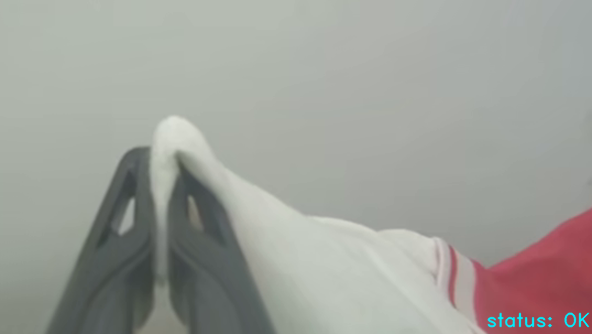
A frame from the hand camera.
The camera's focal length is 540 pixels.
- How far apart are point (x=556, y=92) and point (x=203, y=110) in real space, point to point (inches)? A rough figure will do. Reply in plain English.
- I get 19 in.
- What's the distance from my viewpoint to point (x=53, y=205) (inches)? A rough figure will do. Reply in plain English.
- About 23 in.
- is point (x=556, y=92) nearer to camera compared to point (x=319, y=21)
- no
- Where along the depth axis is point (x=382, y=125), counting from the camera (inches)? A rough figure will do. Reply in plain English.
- Its depth is about 28 in.
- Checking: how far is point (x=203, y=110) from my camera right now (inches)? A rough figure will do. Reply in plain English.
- Point (x=203, y=110) sits about 24 in away.
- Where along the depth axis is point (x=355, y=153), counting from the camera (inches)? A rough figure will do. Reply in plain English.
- 28 in from the camera.
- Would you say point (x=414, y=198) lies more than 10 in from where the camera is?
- yes
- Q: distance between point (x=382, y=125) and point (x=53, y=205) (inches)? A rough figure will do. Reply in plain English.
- Best guess: 16 in.
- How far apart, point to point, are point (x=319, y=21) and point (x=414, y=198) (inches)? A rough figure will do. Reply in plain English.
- It's about 11 in.
